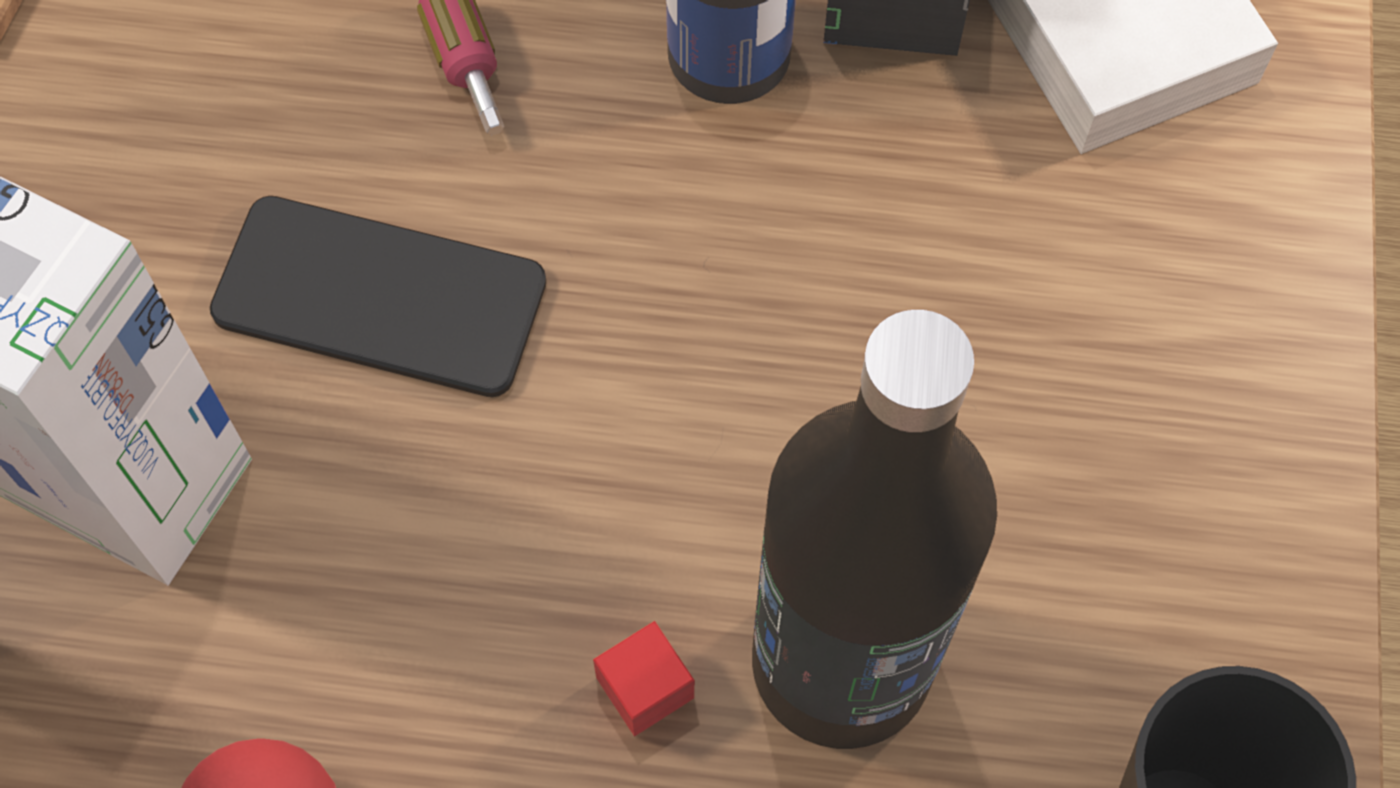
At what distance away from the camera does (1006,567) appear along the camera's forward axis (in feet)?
2.729

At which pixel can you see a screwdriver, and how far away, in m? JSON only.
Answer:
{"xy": [463, 52], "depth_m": 0.904}

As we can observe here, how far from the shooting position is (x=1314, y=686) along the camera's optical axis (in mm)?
812

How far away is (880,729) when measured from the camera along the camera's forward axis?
2.555 ft

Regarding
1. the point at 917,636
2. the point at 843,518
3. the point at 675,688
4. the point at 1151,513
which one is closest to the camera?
the point at 843,518

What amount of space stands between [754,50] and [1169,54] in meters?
0.191

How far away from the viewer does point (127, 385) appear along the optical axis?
711 mm

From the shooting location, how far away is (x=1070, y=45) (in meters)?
0.896

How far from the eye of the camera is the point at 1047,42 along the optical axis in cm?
89.9

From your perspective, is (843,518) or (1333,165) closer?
(843,518)

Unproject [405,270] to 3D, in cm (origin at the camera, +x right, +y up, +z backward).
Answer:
(-13.3, 5.6, -87.8)

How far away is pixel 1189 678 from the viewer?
2.305 feet

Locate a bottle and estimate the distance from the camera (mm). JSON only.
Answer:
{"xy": [873, 542], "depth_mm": 608}

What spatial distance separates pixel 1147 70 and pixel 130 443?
0.477 m

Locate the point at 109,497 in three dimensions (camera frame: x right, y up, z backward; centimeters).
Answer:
(-22.3, -3.9, -73.8)

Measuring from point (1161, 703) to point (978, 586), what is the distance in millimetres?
141

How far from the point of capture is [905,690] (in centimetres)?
73.1

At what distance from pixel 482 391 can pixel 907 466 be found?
0.325 m

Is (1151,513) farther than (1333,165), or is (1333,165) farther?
(1333,165)
